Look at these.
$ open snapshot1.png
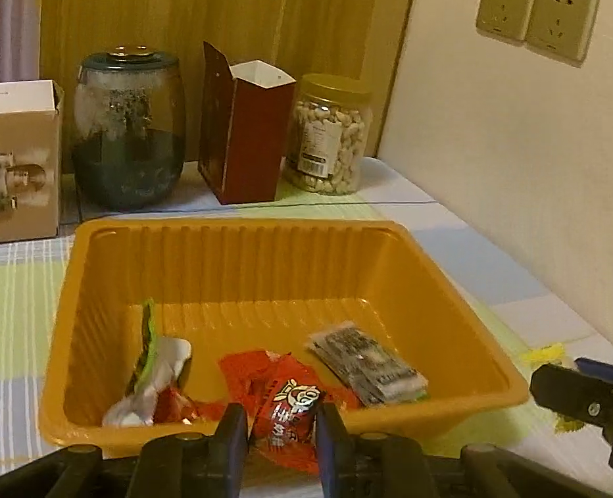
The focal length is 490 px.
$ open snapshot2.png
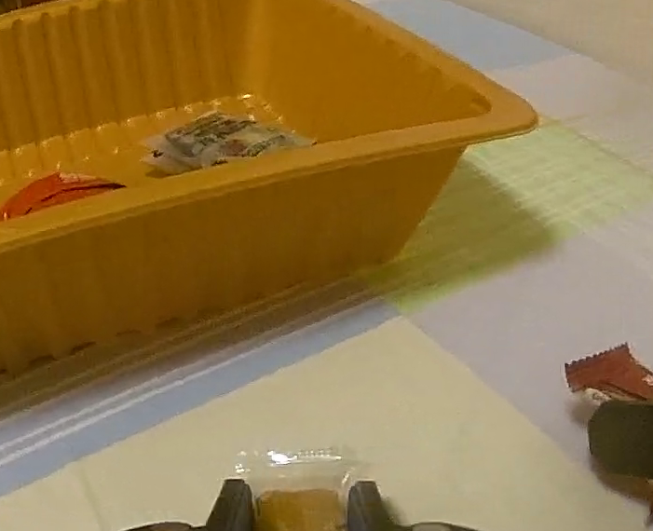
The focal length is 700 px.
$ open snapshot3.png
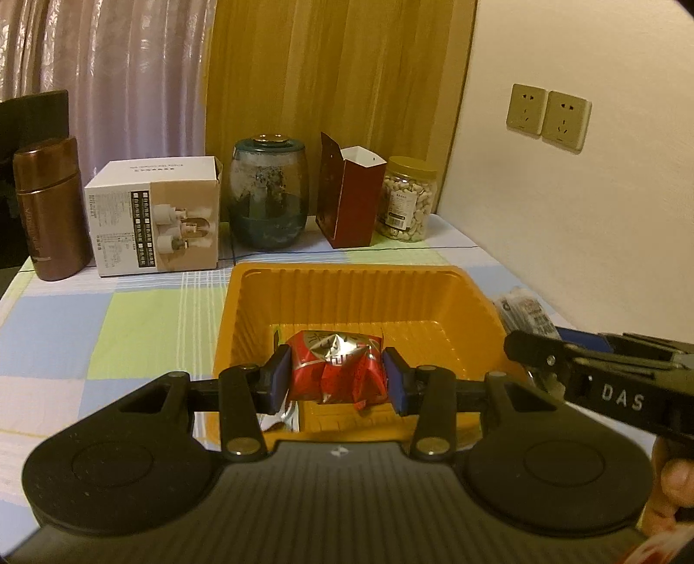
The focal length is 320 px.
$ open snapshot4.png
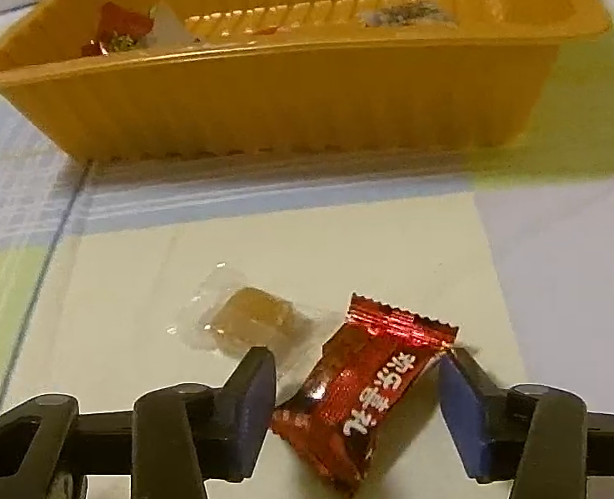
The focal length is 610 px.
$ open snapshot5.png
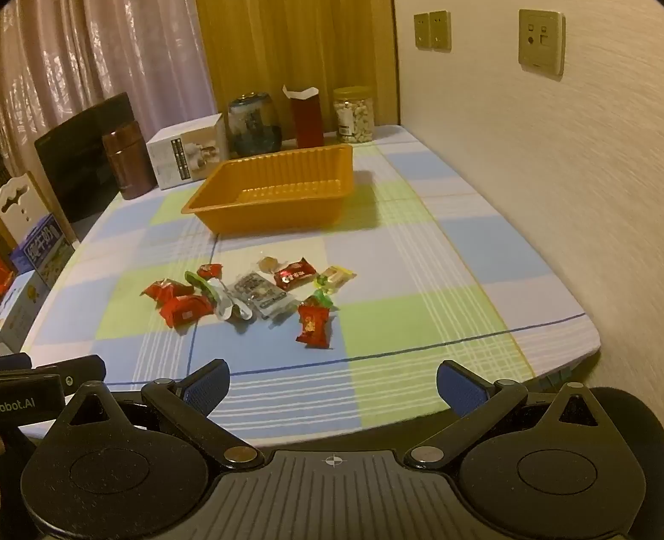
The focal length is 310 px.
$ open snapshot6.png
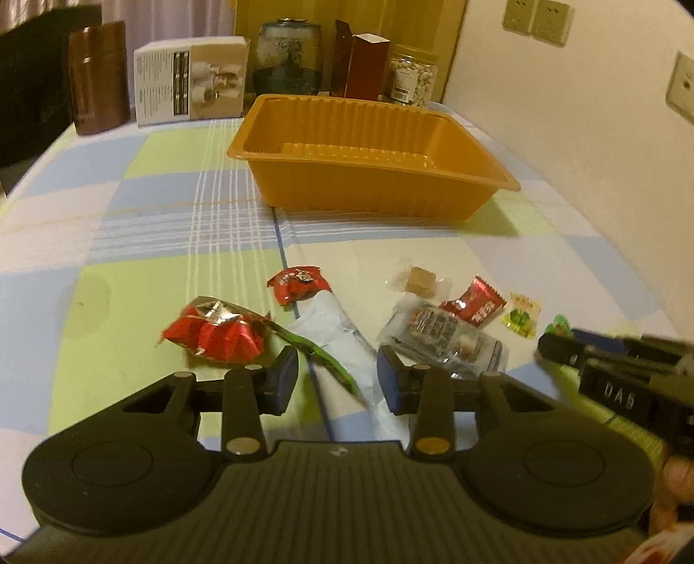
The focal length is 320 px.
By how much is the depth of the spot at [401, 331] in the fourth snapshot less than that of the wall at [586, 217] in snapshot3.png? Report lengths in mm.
233

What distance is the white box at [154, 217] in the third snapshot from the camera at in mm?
367

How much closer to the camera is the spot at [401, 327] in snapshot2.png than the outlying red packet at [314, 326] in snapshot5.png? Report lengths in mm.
95

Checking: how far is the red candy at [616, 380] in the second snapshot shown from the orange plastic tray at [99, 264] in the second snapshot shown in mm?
146

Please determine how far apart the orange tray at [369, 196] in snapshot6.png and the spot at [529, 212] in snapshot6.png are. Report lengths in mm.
247

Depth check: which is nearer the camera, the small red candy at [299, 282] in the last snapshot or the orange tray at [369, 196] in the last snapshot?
small red candy

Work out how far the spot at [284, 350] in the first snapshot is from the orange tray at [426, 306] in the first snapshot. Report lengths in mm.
115

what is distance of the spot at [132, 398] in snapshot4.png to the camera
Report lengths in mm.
193

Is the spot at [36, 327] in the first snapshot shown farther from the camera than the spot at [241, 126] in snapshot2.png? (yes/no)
yes

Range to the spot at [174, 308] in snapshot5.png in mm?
360

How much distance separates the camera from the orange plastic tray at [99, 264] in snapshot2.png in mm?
182

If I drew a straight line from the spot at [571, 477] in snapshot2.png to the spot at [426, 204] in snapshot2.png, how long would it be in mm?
103

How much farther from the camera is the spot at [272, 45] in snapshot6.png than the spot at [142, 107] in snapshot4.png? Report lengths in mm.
191

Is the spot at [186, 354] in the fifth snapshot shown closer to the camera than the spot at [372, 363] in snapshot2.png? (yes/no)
no

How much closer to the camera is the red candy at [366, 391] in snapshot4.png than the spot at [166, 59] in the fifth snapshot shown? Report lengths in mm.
1092

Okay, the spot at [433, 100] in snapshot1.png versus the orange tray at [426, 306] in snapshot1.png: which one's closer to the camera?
orange tray at [426, 306] in snapshot1.png

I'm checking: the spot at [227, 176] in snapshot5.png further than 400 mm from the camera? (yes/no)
yes

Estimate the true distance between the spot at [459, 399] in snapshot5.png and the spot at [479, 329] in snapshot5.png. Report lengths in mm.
241

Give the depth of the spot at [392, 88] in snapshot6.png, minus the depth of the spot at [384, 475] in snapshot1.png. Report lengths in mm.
497

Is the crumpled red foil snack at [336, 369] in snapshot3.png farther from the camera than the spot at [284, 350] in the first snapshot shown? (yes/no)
no

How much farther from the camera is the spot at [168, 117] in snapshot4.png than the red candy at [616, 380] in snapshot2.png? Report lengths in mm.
71

